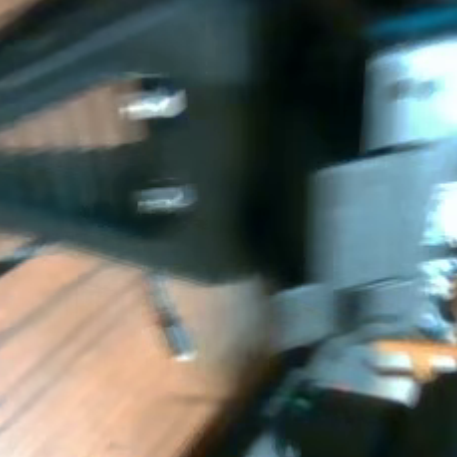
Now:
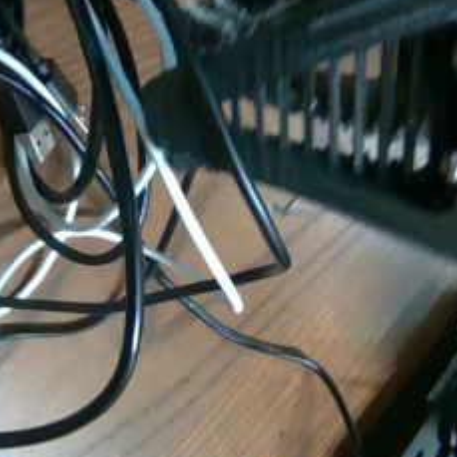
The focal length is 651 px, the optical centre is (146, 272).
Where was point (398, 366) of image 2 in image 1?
[240, 382]
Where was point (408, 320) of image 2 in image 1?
[248, 337]
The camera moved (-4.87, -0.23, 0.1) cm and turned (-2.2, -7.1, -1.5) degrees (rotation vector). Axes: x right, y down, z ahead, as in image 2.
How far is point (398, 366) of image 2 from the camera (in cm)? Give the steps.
In image 1: (240, 382)
Lens distortion: small
With the camera's turn undone = (240, 382) rotated by (2.2, 7.1, 1.5) degrees = (321, 362)
Disparity in x = 321 - 398 = -77 px
Pixels from centre = 321 - 146 = 175 px
Depth = (focal length · move right - pixels from centre · move ahead) / disparity = (651 · (-4.87) - 175 · 0.1) / (-77) = (-3170.37 - 17.5) / (-77) = -3187.87 / (-77) = 41.4 cm
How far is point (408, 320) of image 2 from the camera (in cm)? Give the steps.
In image 1: (248, 337)
Lens distortion: small
With the camera's turn undone = (248, 337) rotated by (2.2, 7.1, 1.5) degrees = (331, 317)
Disparity in x = 331 - 408 = -77 px
Pixels from centre = 331 - 146 = 185 px
Depth = (focal length · move right - pixels from centre · move ahead) / disparity = (651 · (-4.87) - 185 · 0.1) / (-77) = (-3170.37 - 18.5) / (-77) = -3188.87 / (-77) = 41.4 cm
